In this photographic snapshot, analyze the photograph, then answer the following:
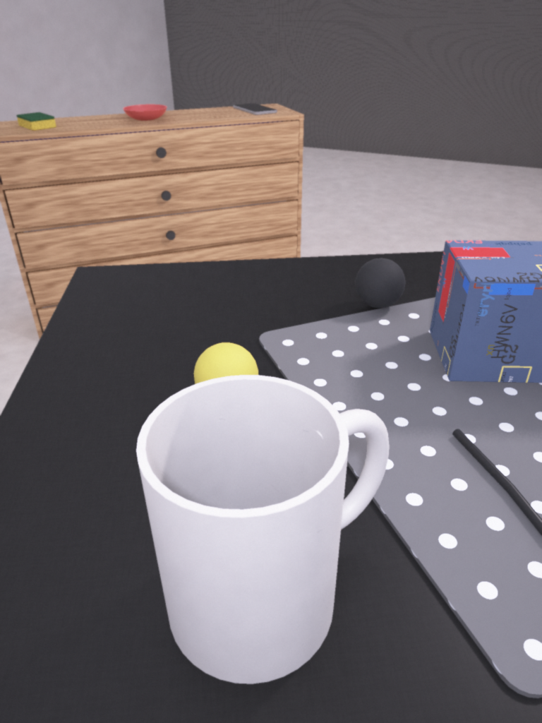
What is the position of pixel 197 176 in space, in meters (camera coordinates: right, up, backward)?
(-0.205, 0.521, -1.523)

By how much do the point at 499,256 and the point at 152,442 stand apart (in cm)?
28.4

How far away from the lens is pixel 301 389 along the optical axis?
8.56 inches

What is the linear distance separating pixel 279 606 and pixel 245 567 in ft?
0.092

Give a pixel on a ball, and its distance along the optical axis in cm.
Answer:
(380, 282), 45.1 cm

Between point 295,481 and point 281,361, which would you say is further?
point 281,361

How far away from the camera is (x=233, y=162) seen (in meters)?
1.537

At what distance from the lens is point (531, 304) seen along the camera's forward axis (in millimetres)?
349

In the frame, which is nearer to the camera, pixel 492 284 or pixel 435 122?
pixel 492 284

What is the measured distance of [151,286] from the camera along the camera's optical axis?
1.729ft

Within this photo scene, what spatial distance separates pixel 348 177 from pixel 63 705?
126.90 inches

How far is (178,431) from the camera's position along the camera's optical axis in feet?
0.723

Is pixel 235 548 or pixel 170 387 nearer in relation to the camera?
pixel 235 548

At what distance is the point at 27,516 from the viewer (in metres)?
0.290

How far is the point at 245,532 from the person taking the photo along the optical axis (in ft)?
0.549

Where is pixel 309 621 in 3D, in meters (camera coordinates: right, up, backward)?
(0.015, -0.100, -0.209)

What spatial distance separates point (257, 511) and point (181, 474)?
7.5 cm

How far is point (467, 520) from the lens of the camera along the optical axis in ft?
0.925
